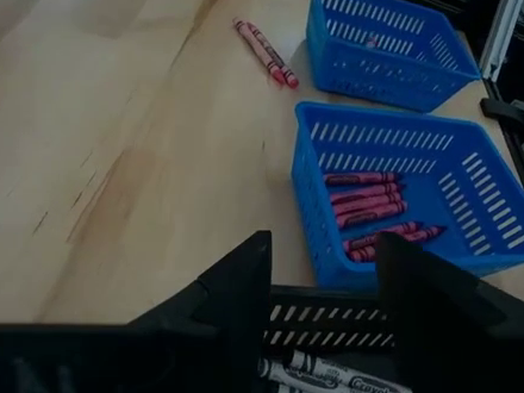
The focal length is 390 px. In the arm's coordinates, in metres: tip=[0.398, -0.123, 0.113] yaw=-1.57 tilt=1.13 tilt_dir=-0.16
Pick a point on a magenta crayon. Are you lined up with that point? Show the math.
Magenta crayon: pixel (343, 197)
Where the gripper would land, going straight down: (237, 372)
Error right in the picture: about 0.060 m
Error up in the picture: about 0.118 m
Picture right, in the arm's axes = (cos(yaw), sin(yaw)) = (cos(-1.57), sin(-1.57)) = (0.001, -1.000)
Picture up, in the arm's axes = (-sin(yaw), cos(yaw)) = (1.000, 0.001)
Move = error right * picture right + error up * picture up = 0.060 * (0.001, -1.000) + 0.118 * (1.000, 0.001) = (0.118, -0.060) m
New position = tip + move = (0.398, -0.123) + (0.118, -0.060) = (0.516, -0.183) m
Length of the move = sqrt(0.118^2 + (-0.060)^2) = 0.132 m
Lined up (within 0.02 m)? 0.132 >= 0.02, so no
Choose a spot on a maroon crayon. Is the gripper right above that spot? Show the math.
Maroon crayon: pixel (365, 238)
Where the gripper would land, going straight down: (237, 372)
Error right in the picture: about 0.075 m
Error up in the picture: about 0.089 m
Picture right, in the arm's axes = (cos(yaw), sin(yaw)) = (cos(-1.57), sin(-1.57)) = (0.001, -1.000)
Picture up, in the arm's axes = (-sin(yaw), cos(yaw)) = (1.000, 0.001)
Move = error right * picture right + error up * picture up = 0.075 * (0.001, -1.000) + 0.089 * (1.000, 0.001) = (0.089, -0.075) m
New position = tip + move = (0.398, -0.123) + (0.089, -0.075) = (0.487, -0.198) m
Length of the move = sqrt(0.089^2 + (-0.075)^2) = 0.116 m
Lined up (within 0.02 m)? 0.116 >= 0.02, so no
